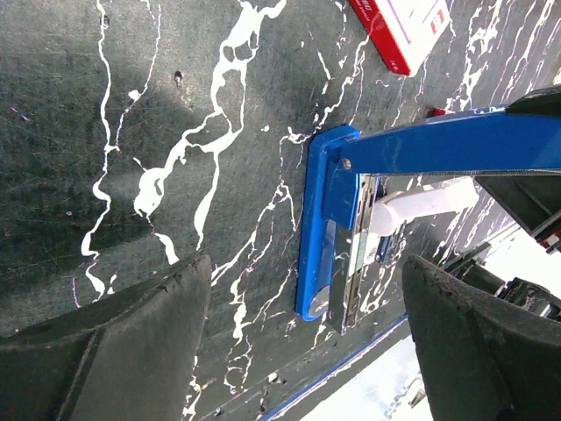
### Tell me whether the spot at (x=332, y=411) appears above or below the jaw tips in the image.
below

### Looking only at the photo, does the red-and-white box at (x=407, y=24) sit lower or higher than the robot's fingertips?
higher

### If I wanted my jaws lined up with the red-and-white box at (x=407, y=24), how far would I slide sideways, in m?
right 0.048m

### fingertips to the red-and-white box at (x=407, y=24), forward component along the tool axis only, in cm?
10.4cm

